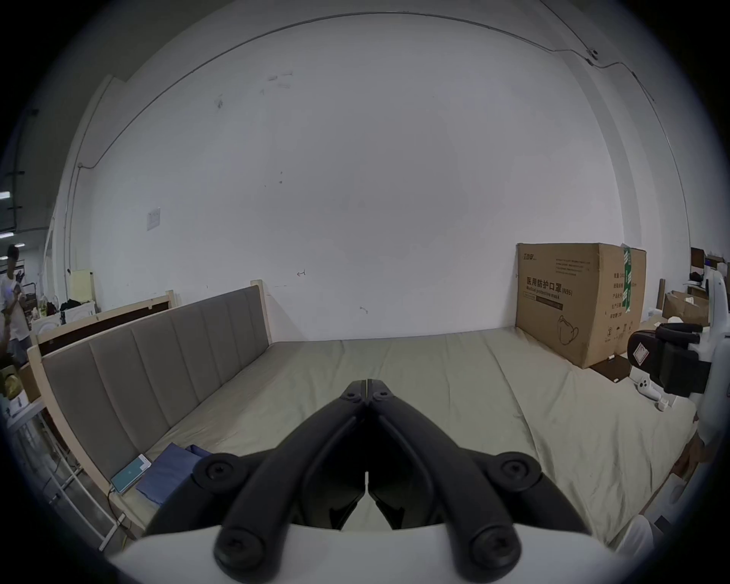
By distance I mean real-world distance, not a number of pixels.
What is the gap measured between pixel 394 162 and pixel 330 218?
46.8 centimetres

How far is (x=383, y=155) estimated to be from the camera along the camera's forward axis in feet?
3.371

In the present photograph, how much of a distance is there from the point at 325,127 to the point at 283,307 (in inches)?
43.33

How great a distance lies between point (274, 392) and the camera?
0.691 m

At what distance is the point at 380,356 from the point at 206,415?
0.747 meters

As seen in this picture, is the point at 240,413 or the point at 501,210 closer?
the point at 240,413

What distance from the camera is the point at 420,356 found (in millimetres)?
918

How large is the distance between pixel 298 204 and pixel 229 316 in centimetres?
69.0

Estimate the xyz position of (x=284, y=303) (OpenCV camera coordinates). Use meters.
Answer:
(-0.468, 0.059, 1.202)

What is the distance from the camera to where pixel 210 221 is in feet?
3.759

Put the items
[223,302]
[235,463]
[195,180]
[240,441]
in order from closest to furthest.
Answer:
[235,463] → [240,441] → [223,302] → [195,180]

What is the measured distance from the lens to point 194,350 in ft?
2.002

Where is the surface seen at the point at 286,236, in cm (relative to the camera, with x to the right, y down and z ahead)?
(-43.9, -31.6, 113.7)

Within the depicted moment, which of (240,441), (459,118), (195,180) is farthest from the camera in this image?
(195,180)

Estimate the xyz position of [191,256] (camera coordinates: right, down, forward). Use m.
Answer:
(-1.229, -0.256, 1.194)

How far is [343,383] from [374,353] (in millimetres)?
281

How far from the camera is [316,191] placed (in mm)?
1085

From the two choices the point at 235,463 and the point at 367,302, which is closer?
the point at 235,463

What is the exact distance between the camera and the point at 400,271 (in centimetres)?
113.2

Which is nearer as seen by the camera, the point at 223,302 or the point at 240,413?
the point at 240,413

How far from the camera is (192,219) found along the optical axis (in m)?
1.151

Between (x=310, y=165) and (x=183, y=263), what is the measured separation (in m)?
1.149

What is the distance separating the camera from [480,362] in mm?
783
